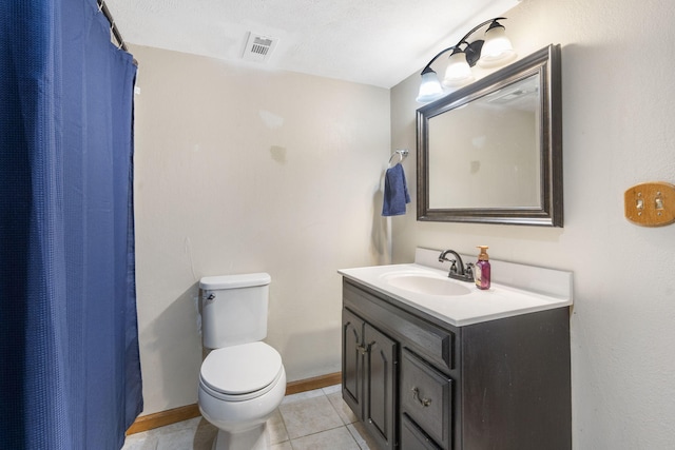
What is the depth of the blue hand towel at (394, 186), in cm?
205.7
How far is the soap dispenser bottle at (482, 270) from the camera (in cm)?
136.5
